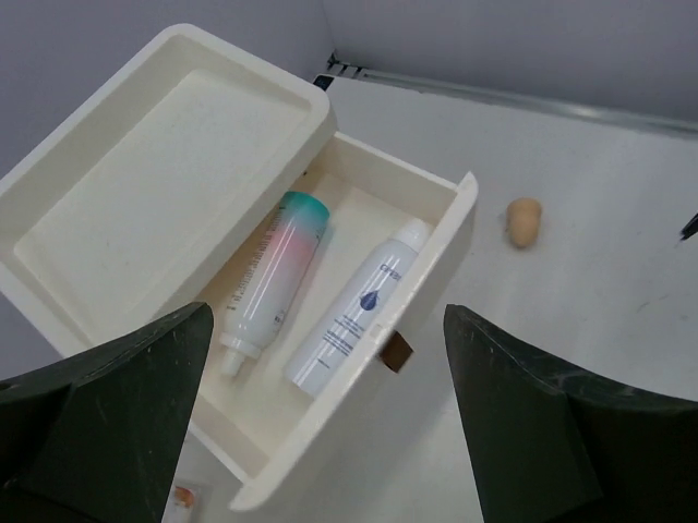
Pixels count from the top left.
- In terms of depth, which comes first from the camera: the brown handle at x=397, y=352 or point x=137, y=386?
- Going with point x=137, y=386.
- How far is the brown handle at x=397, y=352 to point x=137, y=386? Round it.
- About 23 centimetres.
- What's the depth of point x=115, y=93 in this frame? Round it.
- I'd estimate 39 centimetres.
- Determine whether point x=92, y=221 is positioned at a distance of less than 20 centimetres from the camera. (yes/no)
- No
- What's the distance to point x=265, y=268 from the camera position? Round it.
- 37 centimetres.
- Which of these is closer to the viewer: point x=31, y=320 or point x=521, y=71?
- The closer one is point x=31, y=320.
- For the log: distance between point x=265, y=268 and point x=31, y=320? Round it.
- It comes to 17 centimetres.
